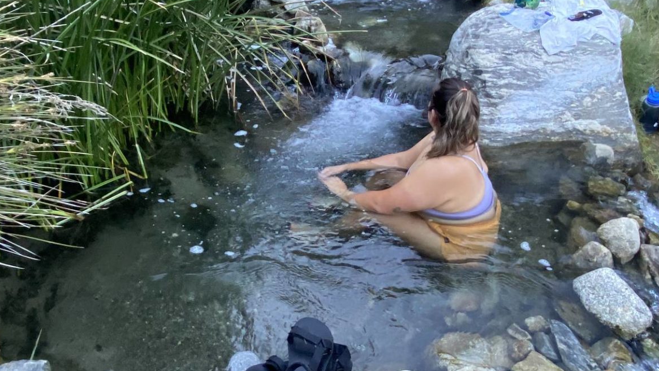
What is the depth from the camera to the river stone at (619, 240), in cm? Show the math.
Edge pixels: (622, 216), (622, 264)
True span across the view: about 25.2 cm
Apparent span = 264 - 216 = 48 px
Focal length: about 700 px
Depth = focal length * true span / apparent span = 700 * 25.2 / 48 = 367.5 cm
